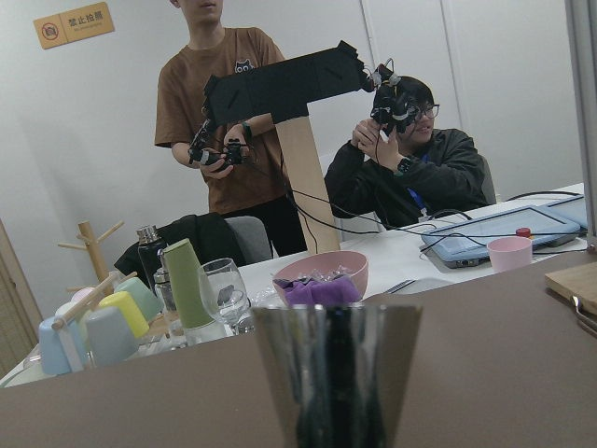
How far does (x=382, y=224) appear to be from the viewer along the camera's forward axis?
1509mm

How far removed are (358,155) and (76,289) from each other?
0.85 meters

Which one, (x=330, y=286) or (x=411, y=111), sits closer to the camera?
(x=330, y=286)

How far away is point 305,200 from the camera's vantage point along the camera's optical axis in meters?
1.21

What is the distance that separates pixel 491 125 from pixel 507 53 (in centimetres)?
39.8

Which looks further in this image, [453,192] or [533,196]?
[453,192]

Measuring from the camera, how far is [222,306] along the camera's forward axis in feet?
2.33

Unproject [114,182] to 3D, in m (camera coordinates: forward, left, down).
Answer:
(2.491, 1.061, -0.253)

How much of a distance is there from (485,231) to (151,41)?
2.08 meters

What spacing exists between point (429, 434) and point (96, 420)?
1.289 feet

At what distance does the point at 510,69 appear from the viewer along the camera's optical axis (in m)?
2.44

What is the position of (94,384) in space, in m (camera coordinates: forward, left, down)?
(0.616, 0.291, 0.224)

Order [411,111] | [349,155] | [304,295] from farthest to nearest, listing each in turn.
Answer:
[349,155]
[411,111]
[304,295]

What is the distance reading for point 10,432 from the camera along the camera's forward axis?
54.3cm

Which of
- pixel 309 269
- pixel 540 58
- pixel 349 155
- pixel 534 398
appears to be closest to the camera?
pixel 534 398

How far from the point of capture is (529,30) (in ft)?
7.87

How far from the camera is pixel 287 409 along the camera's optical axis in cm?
12.2

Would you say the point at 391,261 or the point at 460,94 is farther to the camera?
the point at 460,94

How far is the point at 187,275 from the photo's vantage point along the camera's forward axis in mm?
747

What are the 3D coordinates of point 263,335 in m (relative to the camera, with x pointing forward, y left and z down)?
(0.123, 0.010, 0.031)

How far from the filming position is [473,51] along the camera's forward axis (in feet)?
7.92

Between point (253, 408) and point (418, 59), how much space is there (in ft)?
7.76

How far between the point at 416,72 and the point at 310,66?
1.51 m
